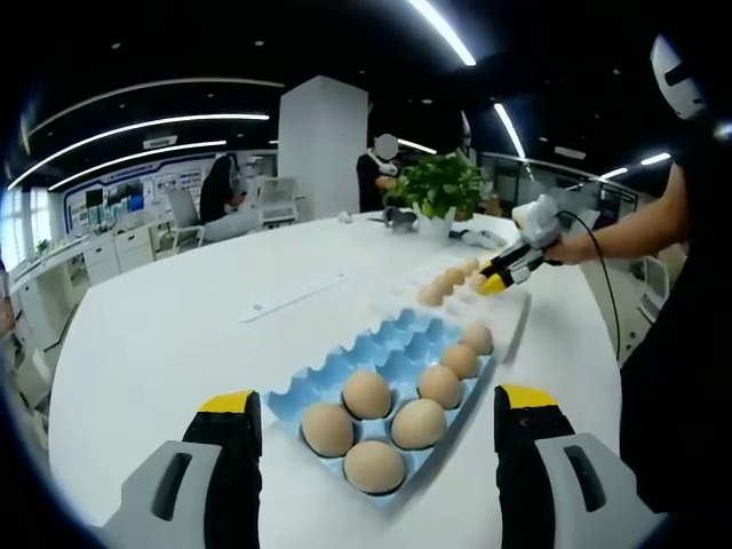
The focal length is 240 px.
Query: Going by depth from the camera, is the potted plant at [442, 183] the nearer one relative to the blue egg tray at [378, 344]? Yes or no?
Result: No
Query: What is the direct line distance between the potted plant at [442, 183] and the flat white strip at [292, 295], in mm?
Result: 623 mm
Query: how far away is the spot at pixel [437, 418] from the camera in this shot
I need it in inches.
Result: 6.3 in
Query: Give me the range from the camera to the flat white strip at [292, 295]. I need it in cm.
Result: 44.0 cm
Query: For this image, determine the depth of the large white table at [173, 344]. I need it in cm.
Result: 26.8 cm
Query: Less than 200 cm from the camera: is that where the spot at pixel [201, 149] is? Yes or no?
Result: No
